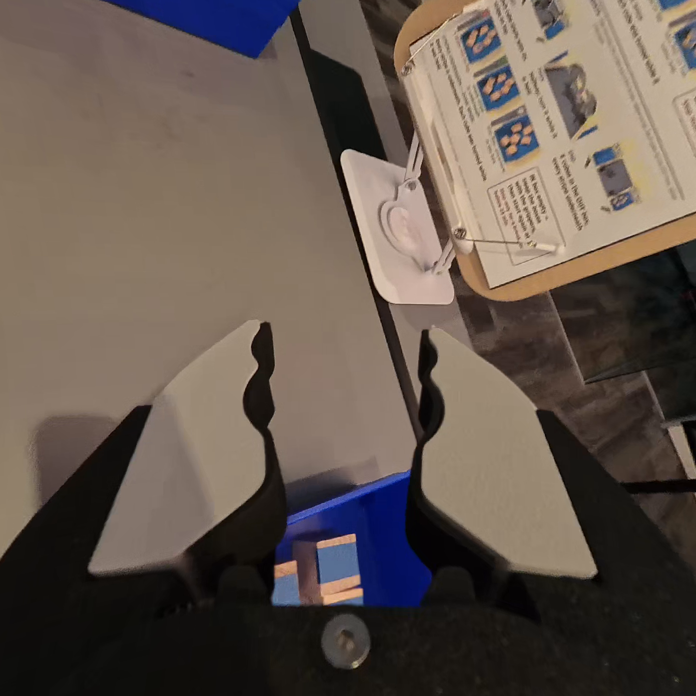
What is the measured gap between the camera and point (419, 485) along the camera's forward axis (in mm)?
72

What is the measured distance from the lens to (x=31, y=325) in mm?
279

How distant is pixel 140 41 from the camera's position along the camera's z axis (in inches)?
16.20

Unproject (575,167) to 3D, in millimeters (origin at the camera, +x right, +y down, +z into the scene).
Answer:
(204, -160, 368)

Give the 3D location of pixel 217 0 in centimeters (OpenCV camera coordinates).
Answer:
(-13.2, -34.9, 42.2)

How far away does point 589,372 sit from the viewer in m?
2.710

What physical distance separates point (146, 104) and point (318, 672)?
0.477 m

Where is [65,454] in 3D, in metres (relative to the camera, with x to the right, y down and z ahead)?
(-0.189, 0.072, 0.267)

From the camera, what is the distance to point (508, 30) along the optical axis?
1.317 feet

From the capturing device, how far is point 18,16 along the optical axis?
0.344m

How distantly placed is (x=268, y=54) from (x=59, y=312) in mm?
431

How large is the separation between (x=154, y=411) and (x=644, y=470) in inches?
137.24

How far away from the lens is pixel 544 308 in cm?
258.9

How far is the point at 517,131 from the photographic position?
392mm

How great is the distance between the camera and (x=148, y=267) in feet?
1.124
